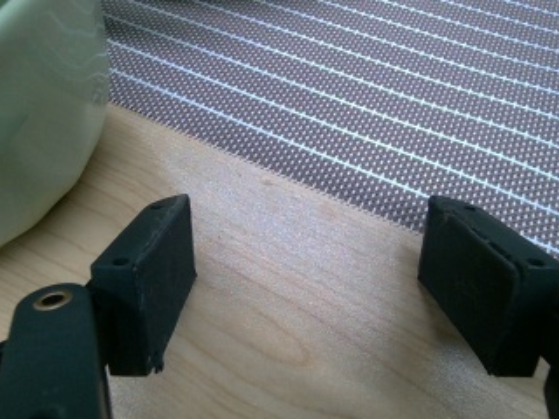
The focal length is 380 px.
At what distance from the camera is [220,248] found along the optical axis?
11.0 centimetres

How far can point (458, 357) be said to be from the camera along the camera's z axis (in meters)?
0.097

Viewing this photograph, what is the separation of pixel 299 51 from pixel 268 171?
0.059 meters

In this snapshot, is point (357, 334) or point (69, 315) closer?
point (69, 315)

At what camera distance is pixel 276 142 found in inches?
5.07

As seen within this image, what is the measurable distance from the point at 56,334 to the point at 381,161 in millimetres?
103

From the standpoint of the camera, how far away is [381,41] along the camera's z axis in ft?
0.504

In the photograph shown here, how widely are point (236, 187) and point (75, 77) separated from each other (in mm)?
55

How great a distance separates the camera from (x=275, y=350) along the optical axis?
0.319 ft

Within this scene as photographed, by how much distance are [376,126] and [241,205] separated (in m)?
0.055

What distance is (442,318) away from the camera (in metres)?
0.102

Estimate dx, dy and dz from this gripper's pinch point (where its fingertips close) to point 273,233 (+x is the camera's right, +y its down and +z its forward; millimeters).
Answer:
(-10, -2, 1)

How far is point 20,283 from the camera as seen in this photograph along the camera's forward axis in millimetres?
105

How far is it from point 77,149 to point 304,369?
7.9cm

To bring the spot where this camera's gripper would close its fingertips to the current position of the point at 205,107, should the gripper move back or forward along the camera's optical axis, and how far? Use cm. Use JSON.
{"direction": "forward", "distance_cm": 2.3}

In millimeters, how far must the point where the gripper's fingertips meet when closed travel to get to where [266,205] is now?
16

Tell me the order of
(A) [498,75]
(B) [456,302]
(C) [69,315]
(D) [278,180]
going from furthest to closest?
(A) [498,75]
(D) [278,180]
(B) [456,302]
(C) [69,315]

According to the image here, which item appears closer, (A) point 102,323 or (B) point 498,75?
(A) point 102,323

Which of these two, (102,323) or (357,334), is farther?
(357,334)

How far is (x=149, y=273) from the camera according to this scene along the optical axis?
2.69 inches

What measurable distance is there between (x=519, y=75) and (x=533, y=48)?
0.75 inches

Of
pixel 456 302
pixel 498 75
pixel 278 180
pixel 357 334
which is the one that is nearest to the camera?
pixel 456 302

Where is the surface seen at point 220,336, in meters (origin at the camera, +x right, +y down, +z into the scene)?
(-0.015, 0.033, 0.099)

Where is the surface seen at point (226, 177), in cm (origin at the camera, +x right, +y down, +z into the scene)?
(-1.7, -1.0, 12.2)

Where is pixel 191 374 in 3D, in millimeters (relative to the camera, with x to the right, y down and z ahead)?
(-22, 41, 94)

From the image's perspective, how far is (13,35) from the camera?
0.059 metres

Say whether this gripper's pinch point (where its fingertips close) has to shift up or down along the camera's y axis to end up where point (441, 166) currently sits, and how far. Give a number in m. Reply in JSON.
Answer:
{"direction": "up", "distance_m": 0.023}
